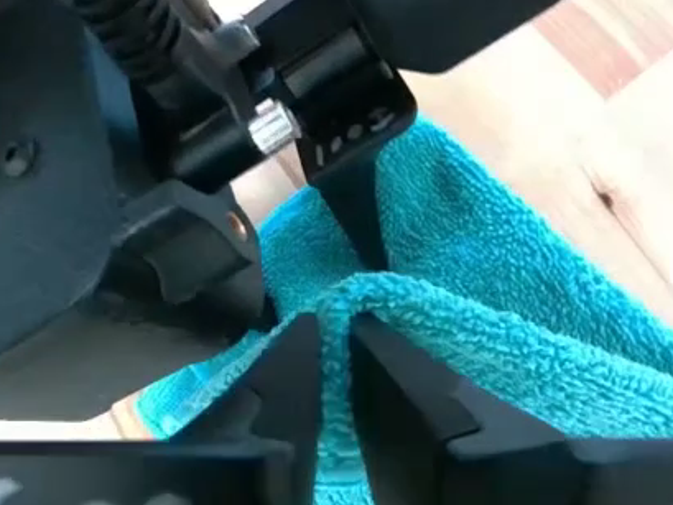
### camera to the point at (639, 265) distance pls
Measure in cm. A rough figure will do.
17 centimetres

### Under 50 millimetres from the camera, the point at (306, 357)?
No

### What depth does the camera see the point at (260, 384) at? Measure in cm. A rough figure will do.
7 centimetres

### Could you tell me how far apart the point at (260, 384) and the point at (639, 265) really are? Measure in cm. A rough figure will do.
14 centimetres

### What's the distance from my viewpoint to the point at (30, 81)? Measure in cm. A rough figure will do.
8 centimetres

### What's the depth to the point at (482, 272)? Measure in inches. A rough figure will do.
6 inches

